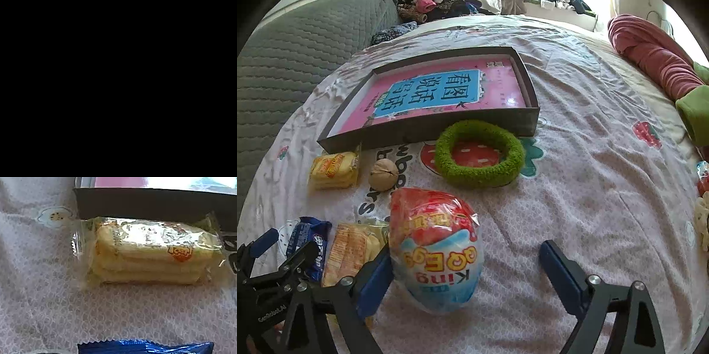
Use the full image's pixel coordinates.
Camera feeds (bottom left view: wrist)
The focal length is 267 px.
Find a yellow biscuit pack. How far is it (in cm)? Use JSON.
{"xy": [149, 253], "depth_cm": 15.5}
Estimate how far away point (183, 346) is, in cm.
12.8
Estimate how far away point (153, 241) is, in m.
0.158
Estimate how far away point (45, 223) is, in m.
0.206
